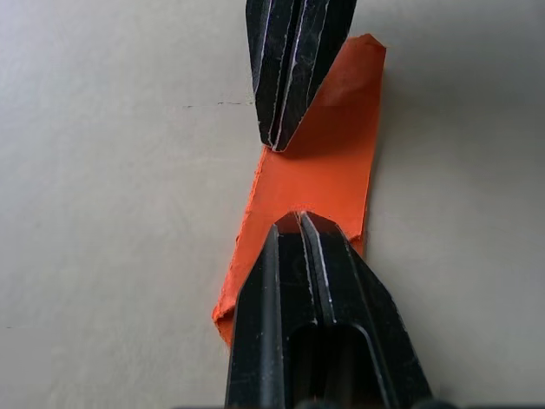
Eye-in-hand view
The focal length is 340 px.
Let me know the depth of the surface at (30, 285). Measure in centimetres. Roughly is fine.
About 10cm

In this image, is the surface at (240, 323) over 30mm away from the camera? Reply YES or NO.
YES

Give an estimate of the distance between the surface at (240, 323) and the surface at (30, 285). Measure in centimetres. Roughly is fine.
About 7cm

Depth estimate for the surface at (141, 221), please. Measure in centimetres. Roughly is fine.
About 11cm

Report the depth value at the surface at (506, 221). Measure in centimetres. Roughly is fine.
About 11cm

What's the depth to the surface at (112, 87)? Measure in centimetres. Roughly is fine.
About 13cm

